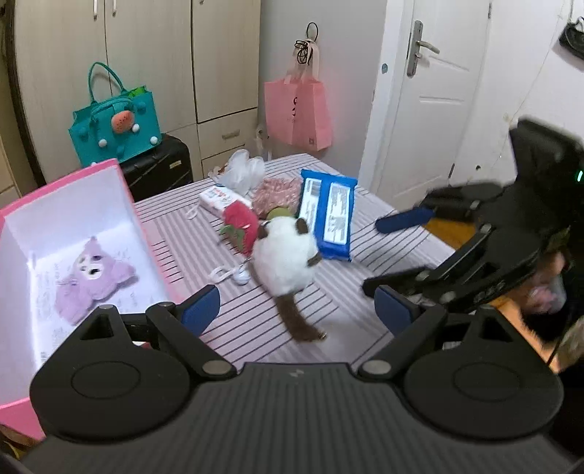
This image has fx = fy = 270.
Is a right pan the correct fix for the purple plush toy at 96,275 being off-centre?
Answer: No.
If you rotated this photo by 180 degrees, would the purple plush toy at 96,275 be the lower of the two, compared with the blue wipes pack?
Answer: No.
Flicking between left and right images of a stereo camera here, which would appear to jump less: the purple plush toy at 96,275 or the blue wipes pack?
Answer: The blue wipes pack.
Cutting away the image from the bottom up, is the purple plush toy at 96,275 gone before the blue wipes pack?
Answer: Yes.
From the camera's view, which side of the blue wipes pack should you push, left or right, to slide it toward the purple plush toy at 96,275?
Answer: Right.
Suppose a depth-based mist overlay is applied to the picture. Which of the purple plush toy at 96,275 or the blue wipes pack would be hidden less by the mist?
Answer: The purple plush toy.
